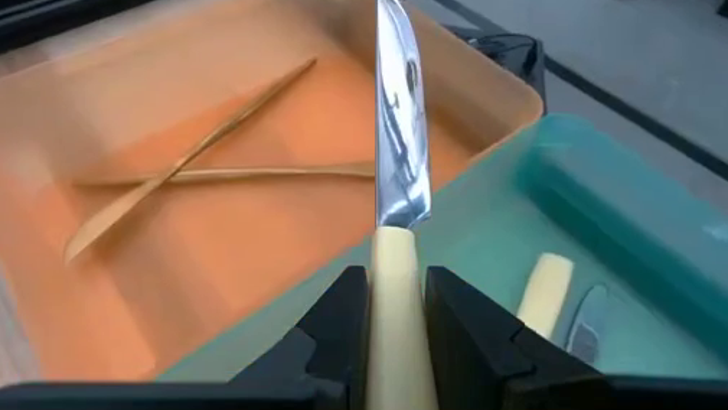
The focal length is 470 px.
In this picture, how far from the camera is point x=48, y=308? Approximately 0.233 metres.
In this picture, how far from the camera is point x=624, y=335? Approximately 0.253 metres.
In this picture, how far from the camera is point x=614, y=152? Approximately 0.243 metres.
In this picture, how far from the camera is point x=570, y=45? Approximately 1.900 metres.
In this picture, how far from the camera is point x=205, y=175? Approximately 0.288 metres.
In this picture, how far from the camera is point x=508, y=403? Approximately 0.062 metres.
